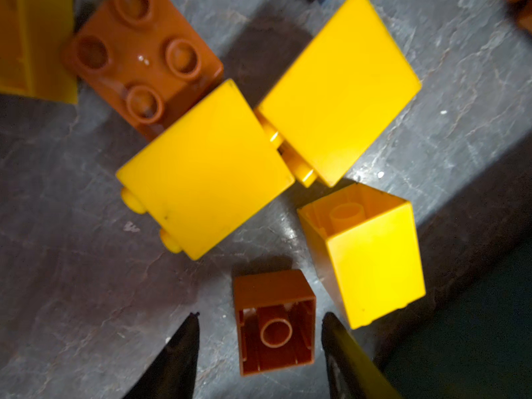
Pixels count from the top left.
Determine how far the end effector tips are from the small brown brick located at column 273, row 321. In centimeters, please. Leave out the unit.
0.7
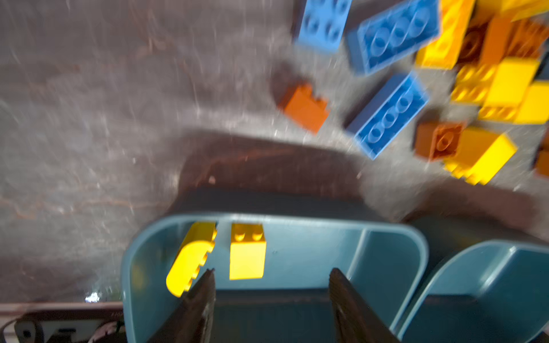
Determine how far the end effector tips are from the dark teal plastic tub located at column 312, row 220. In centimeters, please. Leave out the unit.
5.4
